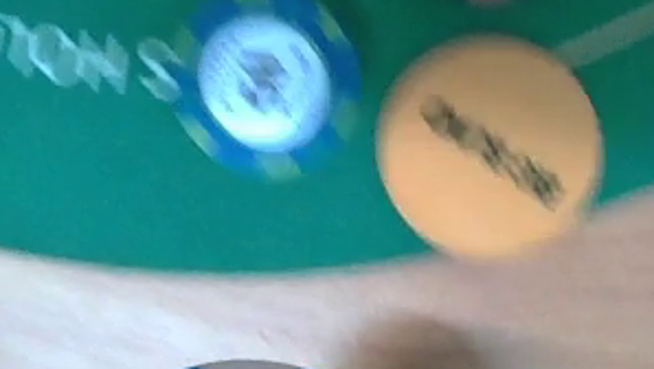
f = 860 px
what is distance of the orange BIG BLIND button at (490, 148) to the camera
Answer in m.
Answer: 0.191 m
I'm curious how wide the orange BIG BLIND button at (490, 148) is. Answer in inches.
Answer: 1.9 in
